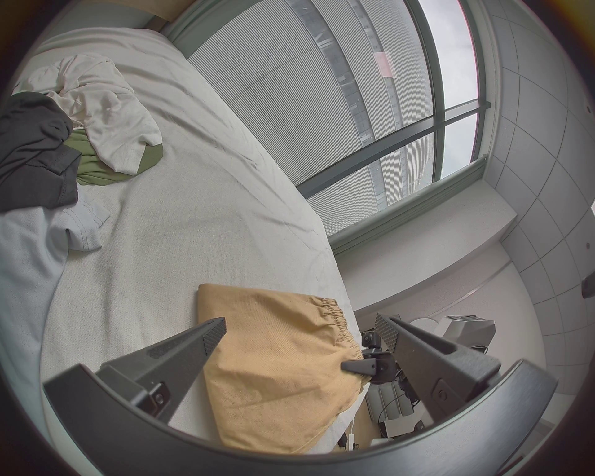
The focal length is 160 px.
The image puts the point at x=334, y=349 at a depth of 205 millimeters.
Between the point at x=247, y=306 and the point at x=397, y=205, the one more in the foreground is the point at x=247, y=306.
In camera coordinates, the point at x=426, y=134 has a depth of 1052 millimeters.
Between the point at x=372, y=99 and the point at x=382, y=253, the greater distance from the camera belongs to the point at x=382, y=253.
Looking through the camera, the point at x=270, y=324 is about 211 millimeters away.
The distance from the point at x=382, y=253 to the point at x=426, y=134 is 1413 millimeters.
The estimated distance from the point at x=397, y=205 to the point at x=270, y=324 is 1921 millimeters.
